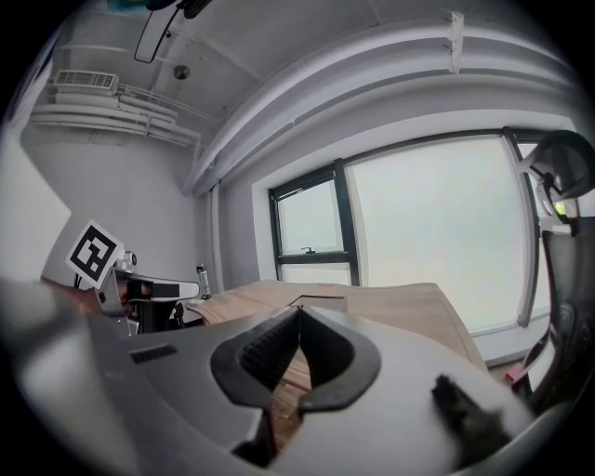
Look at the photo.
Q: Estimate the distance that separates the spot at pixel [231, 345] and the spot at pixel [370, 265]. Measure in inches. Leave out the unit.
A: 51.6
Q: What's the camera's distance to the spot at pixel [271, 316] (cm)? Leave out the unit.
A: 8.5
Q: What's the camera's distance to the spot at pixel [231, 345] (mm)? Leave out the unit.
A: 52
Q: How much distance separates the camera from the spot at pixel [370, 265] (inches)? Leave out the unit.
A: 45.8
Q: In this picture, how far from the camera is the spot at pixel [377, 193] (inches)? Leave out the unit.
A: 43.6
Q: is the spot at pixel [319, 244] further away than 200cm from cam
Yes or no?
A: no
